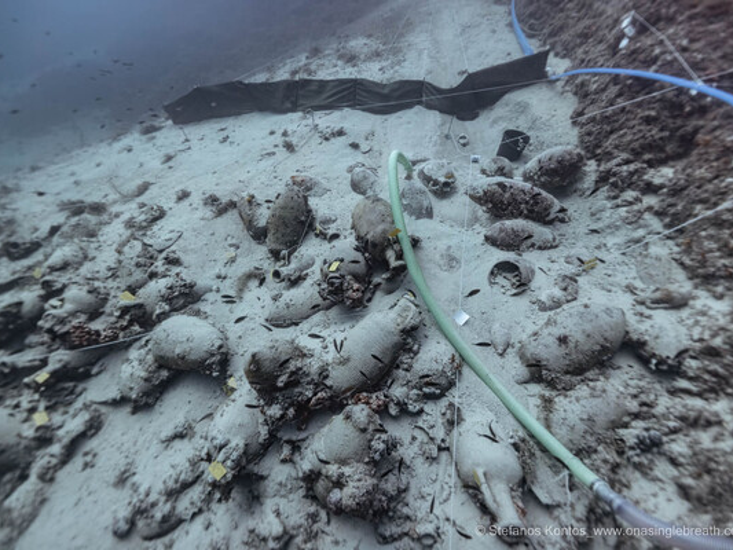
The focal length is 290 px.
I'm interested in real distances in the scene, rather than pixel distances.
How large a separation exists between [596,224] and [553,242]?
2.52 ft

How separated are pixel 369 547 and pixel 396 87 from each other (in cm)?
1118

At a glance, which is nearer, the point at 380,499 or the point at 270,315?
the point at 380,499

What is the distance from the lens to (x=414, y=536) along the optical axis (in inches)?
111

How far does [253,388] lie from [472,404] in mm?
2690

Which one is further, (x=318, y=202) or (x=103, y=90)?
(x=103, y=90)

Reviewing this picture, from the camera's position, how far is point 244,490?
10.6 feet

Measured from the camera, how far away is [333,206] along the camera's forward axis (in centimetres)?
640

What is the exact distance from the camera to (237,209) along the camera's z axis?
22.5 ft

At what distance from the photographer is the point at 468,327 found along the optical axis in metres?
4.20

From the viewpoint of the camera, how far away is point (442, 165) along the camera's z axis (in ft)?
21.8

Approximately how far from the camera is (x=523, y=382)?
3.59 meters

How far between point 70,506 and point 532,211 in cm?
774

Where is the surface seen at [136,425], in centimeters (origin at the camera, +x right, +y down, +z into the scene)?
(-330, 215, 394)

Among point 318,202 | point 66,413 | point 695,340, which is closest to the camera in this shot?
point 695,340

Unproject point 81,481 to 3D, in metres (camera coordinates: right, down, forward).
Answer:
(-3.68, 2.66, 3.52)

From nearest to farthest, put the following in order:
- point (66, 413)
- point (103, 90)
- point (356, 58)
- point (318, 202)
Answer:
point (66, 413), point (318, 202), point (356, 58), point (103, 90)

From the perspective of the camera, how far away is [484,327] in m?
4.15

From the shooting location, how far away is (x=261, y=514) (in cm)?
306

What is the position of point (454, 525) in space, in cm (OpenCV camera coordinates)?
(85, 245, 284)

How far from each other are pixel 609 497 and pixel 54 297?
8.34 metres

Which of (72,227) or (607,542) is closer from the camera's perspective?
(607,542)

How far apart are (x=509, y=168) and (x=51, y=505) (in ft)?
30.1
